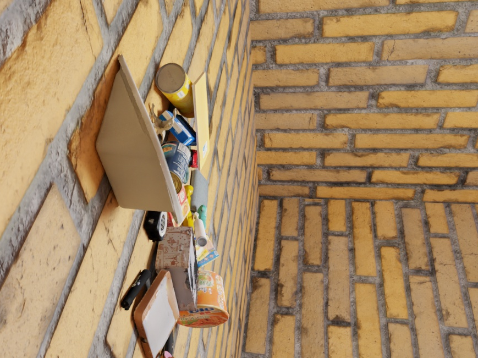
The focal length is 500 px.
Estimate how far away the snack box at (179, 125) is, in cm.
120.0
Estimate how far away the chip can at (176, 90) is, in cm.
119.3
